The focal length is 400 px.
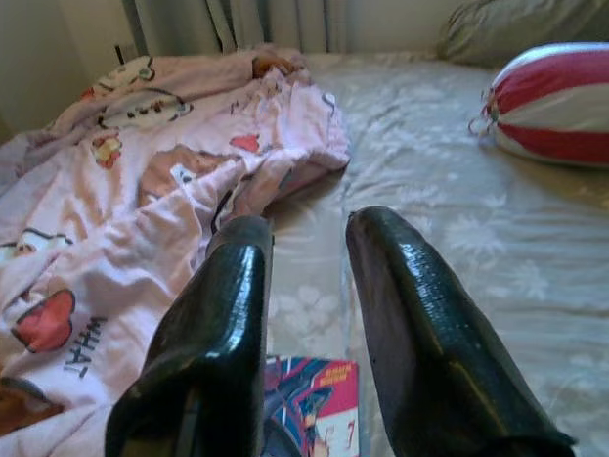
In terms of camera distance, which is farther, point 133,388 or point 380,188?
point 380,188

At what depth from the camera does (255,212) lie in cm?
58.8

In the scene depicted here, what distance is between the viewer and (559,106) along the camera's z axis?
623mm

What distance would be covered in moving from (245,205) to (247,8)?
0.97m

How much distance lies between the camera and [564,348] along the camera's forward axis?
1.396ft

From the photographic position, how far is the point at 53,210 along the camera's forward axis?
0.63 meters

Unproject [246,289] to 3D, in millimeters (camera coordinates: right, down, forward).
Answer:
(-10, 10, 65)

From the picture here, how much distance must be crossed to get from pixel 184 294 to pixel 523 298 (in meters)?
0.51

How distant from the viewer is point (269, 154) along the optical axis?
612mm

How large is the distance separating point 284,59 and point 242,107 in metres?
0.23

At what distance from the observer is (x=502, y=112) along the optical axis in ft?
2.31

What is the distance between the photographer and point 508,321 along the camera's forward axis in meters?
0.46

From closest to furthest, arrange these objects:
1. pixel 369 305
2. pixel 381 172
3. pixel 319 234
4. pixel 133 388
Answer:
1. pixel 133 388
2. pixel 369 305
3. pixel 319 234
4. pixel 381 172

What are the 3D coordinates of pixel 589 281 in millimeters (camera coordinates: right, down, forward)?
(368, 68, 501)

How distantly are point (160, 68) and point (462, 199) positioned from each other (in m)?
0.88

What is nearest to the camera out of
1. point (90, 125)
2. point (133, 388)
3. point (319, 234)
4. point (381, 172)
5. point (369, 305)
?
point (133, 388)

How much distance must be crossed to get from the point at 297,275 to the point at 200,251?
131 millimetres

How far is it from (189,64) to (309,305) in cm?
87.2

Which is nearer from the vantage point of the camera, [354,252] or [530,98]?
[354,252]

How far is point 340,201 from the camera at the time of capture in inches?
25.81

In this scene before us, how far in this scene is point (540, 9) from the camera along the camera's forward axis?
102.9 cm

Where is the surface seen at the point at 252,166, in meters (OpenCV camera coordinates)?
(-0.078, -0.092, 0.588)

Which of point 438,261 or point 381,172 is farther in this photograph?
point 381,172
